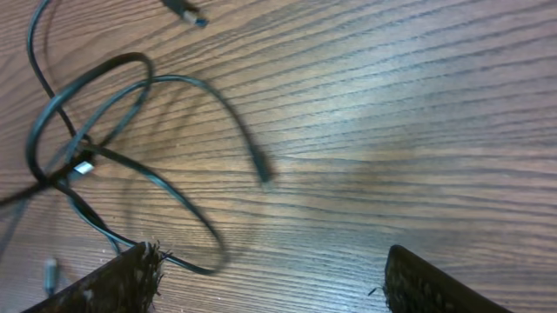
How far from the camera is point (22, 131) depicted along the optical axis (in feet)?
0.975

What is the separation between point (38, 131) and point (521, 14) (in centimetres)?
40.6

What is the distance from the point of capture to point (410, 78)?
0.577 ft

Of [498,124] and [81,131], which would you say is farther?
[81,131]

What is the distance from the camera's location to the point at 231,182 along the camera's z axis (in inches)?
8.76

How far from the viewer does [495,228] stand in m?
0.168

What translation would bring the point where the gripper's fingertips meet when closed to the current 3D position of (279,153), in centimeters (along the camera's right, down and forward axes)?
(0.3, -3.6, 11.3)

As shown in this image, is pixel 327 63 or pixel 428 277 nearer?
pixel 428 277

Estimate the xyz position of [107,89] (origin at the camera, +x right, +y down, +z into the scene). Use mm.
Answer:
(-153, -59, 255)

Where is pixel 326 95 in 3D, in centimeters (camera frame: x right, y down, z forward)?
(3.5, -4.1, 19.3)

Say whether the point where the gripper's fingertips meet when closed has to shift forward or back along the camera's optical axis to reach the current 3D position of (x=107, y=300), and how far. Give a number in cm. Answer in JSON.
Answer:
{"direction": "back", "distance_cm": 3.0}

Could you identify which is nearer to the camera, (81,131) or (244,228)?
(244,228)

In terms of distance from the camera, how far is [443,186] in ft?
0.575

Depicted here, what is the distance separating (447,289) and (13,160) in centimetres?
40.6

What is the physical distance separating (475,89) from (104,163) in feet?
0.985

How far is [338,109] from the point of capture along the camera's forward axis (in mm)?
191

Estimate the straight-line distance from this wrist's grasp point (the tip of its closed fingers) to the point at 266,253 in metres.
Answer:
0.130

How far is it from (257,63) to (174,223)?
150 millimetres

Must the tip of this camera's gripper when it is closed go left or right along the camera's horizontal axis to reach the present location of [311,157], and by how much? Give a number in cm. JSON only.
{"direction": "right", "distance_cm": 2.5}

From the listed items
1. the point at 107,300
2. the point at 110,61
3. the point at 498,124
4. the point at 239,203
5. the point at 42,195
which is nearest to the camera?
the point at 107,300

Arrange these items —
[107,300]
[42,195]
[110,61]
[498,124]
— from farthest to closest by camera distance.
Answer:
[42,195] → [110,61] → [498,124] → [107,300]

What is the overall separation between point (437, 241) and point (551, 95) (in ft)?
0.340

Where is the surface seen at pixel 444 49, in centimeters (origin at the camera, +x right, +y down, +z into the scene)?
(10.1, -6.4, 16.9)

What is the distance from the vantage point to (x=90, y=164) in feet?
0.883

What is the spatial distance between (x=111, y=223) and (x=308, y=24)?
0.813 feet

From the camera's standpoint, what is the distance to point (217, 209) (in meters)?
0.229

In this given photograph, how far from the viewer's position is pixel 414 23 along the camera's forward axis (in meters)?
0.173
